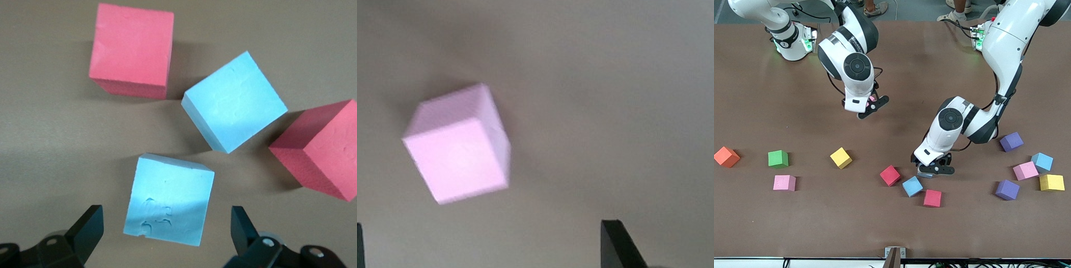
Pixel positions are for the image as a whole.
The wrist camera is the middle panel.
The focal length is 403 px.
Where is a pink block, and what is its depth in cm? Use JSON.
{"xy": [457, 145], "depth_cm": 29.3}
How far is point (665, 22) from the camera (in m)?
0.313
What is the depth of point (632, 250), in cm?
12.3
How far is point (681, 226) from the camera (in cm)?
39.0
